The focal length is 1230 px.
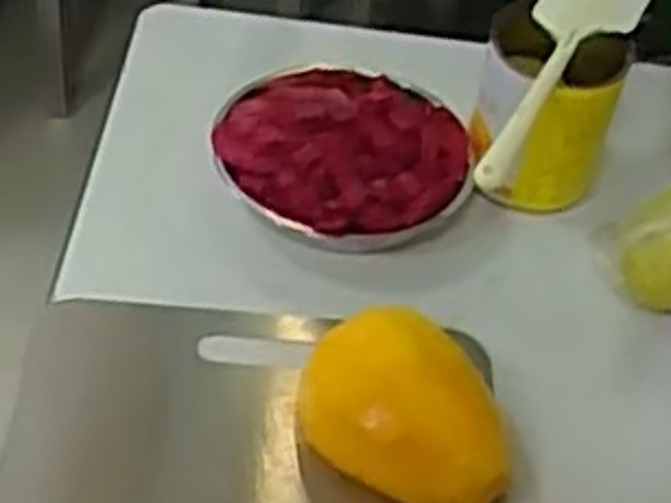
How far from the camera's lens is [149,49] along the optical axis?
3.203 feet

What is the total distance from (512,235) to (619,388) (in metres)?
0.154

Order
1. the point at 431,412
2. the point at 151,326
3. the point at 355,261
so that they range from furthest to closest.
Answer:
1. the point at 355,261
2. the point at 151,326
3. the point at 431,412

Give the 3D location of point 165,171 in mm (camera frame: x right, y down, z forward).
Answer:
(-121, -57, 875)

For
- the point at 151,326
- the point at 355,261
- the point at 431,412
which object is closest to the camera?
the point at 431,412

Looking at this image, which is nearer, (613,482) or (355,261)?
(613,482)

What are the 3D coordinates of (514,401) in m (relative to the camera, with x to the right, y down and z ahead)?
(0.116, 0.097, 0.792)

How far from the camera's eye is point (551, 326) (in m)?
0.813

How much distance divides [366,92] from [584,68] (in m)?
0.155

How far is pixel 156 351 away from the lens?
762mm

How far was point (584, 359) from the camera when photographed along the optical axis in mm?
796

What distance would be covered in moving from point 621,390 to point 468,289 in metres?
0.128

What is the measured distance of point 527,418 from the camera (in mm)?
781

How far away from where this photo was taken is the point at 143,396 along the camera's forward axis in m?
0.740

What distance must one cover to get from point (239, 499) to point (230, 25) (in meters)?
0.446

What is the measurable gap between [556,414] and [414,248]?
16.3 cm

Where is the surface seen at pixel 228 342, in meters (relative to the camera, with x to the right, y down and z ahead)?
(-0.068, 0.058, 0.777)

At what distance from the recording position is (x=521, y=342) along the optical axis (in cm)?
81.2

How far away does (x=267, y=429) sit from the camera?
75.1 cm

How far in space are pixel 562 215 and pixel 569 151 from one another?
6.6 cm

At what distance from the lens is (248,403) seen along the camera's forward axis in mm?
765

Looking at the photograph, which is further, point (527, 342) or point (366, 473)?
point (527, 342)
